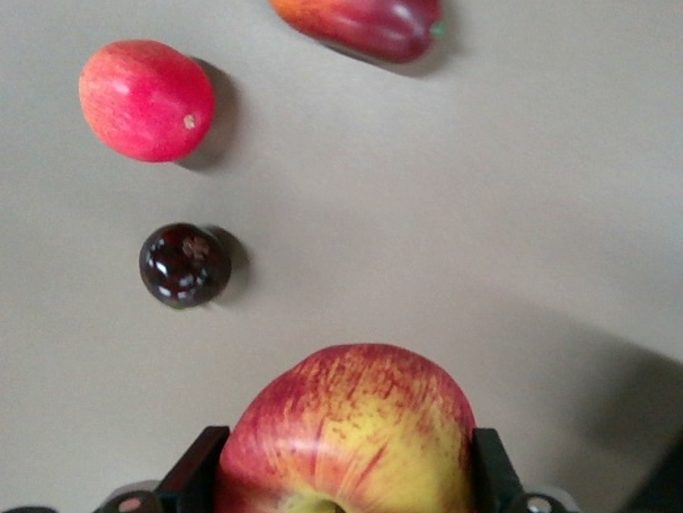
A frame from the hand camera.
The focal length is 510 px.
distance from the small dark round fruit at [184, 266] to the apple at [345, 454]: 252 mm
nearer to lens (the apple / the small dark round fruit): the apple
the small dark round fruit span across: 57 mm
